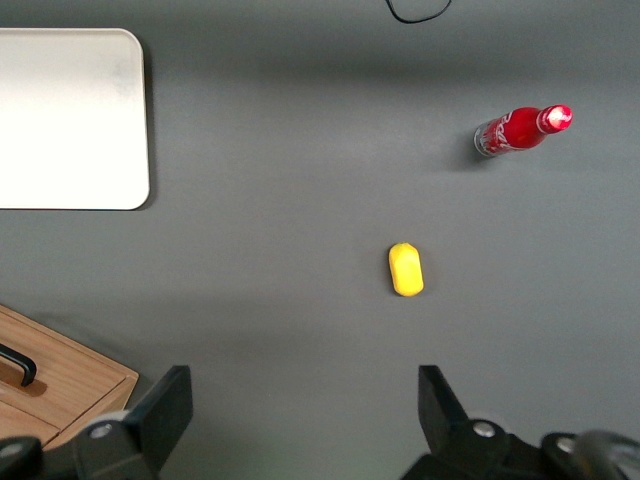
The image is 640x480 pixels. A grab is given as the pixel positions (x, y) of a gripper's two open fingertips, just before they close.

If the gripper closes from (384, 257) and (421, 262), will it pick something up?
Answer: Yes

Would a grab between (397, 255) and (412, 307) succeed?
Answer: No

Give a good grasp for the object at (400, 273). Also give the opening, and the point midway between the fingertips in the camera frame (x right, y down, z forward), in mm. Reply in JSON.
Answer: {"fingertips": [[383, 271], [423, 264]], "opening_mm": 63, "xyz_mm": [121, 42, 593]}

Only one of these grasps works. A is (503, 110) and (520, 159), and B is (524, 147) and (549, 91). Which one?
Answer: B

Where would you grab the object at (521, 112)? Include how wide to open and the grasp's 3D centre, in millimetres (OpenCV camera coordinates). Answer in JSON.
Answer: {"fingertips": [[532, 102], [543, 145]], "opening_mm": 50, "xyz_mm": [239, -130, 428]}

